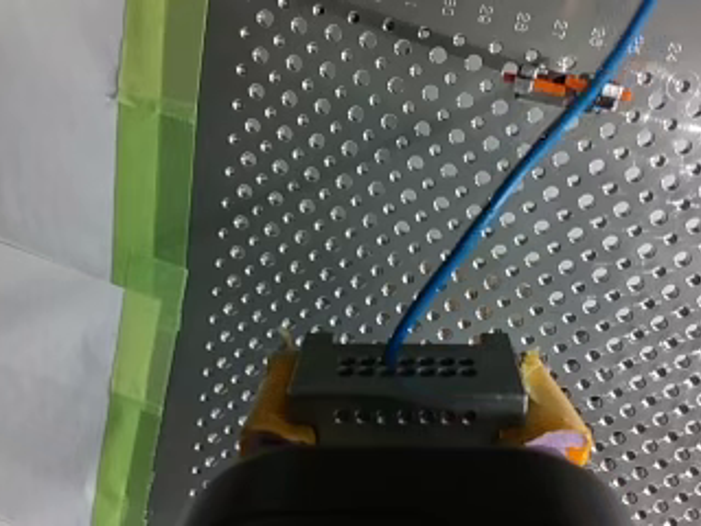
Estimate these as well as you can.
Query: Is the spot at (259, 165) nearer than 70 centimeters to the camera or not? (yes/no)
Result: yes
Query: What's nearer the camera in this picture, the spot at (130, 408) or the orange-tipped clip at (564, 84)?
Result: the orange-tipped clip at (564, 84)
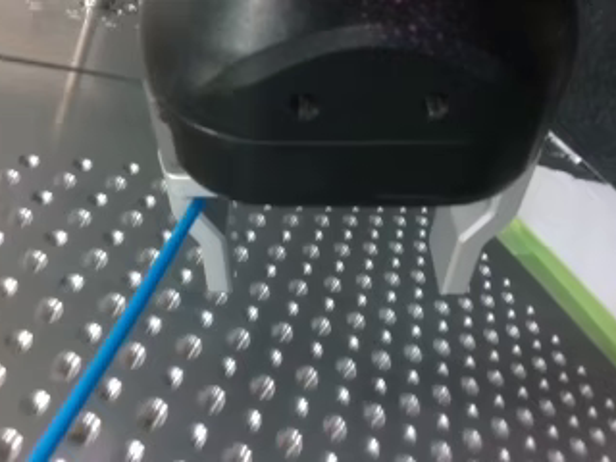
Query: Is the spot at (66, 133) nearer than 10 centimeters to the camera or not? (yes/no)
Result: no
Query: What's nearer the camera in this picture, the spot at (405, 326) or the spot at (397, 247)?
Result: the spot at (405, 326)
